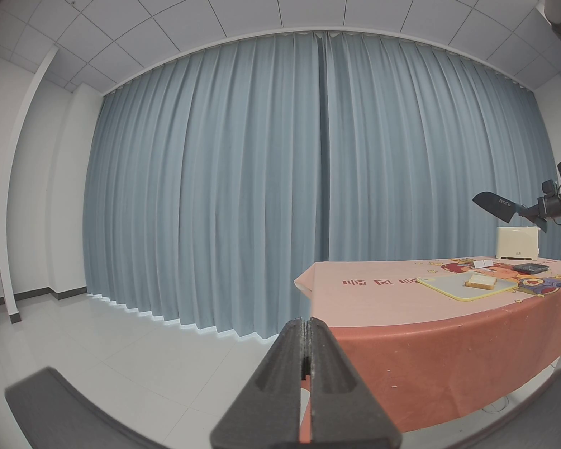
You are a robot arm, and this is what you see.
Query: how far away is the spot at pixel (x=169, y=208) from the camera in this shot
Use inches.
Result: 60.7
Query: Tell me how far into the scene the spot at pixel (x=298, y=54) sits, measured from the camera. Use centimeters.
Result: 135.6
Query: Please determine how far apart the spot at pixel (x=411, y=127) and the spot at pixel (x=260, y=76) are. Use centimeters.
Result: 138.8
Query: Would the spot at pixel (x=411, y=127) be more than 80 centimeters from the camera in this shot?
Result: yes
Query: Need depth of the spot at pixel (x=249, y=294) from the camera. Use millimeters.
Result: 1448
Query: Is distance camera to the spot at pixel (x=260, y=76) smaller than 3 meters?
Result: yes
